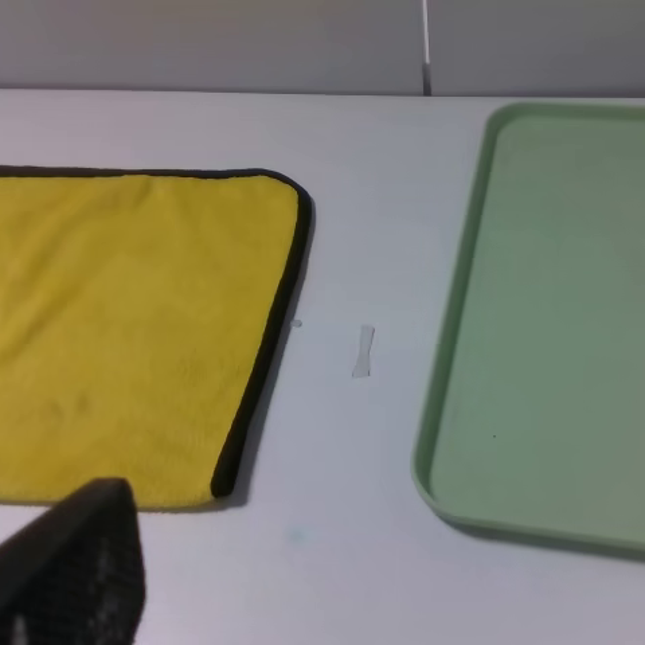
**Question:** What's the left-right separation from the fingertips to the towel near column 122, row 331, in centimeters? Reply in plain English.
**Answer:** 18.3 cm to the left, approximately.

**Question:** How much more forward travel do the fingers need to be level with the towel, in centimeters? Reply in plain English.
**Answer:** I'd say 37.5 cm.

